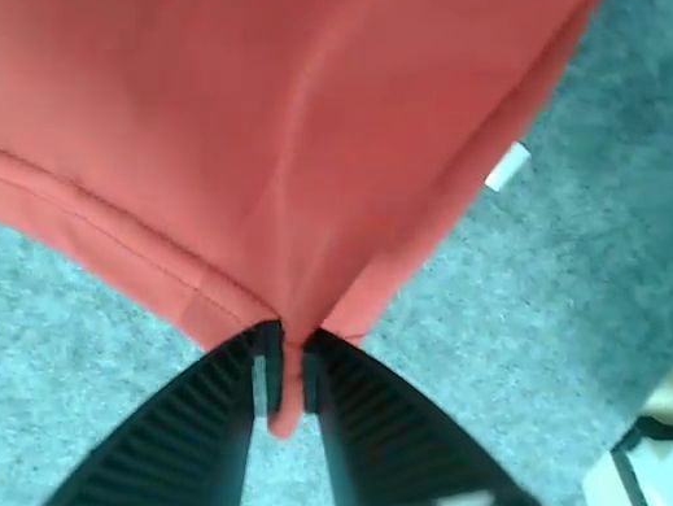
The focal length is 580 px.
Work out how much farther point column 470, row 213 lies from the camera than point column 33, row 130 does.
about 1.2 in
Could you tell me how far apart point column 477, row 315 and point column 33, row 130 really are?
about 5.5 in
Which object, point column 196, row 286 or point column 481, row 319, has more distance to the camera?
point column 481, row 319
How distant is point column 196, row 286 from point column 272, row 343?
about 1.8 in
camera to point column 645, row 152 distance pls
about 6.7 in
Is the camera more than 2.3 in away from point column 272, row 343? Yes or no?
yes
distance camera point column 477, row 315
about 7.5 in
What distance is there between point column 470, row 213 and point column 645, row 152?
about 2.0 in
